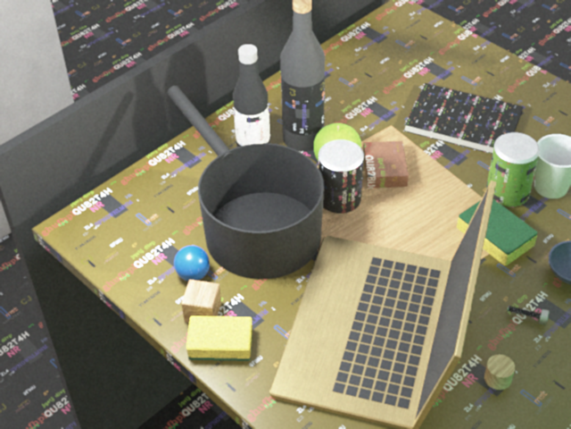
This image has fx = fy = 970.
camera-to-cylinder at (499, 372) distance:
1.39 m.
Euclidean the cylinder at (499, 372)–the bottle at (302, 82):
0.58 m.
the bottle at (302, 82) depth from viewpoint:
1.64 m.
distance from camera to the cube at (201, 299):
1.47 m.
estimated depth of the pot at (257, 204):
1.66 m.
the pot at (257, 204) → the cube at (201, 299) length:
0.26 m.
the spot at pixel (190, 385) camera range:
2.43 m.
